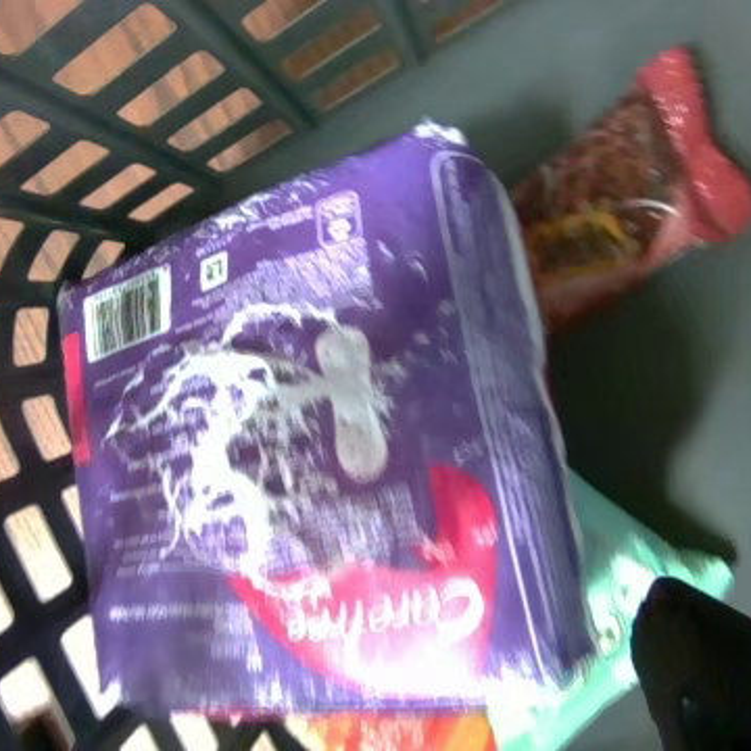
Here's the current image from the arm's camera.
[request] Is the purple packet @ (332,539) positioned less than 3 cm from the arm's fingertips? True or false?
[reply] false
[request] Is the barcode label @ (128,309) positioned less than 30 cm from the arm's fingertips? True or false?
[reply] true
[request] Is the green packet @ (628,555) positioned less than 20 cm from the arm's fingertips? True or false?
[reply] true
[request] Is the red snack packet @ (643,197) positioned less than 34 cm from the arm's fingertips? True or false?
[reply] true
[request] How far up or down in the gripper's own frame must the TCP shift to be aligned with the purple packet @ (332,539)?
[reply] 2.1 cm down
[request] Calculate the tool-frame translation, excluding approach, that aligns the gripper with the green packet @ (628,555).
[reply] 8.7 cm right, 5.1 cm down
